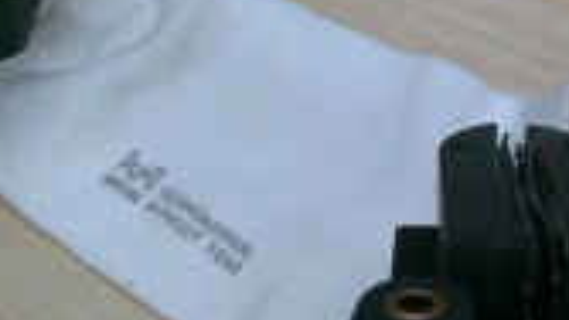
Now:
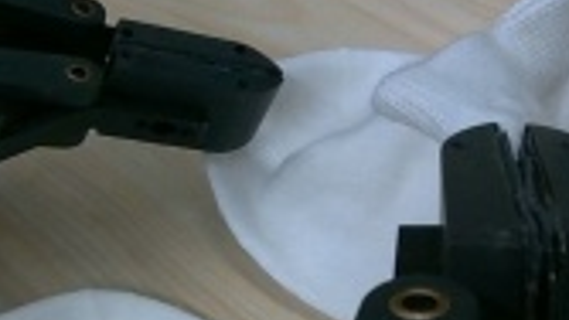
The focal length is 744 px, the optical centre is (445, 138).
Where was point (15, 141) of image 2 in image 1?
moved
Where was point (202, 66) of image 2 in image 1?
moved
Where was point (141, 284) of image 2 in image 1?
hidden
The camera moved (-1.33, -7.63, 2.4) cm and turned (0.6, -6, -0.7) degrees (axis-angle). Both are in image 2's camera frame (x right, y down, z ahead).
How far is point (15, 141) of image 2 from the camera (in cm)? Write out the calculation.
Same point in image 1: it moved, so can't triangulate
Depth by eye ≈ 15.6 cm
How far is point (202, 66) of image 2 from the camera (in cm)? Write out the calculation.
Same point in image 1: it moved, so can't triangulate
Depth by eye ≈ 17.3 cm
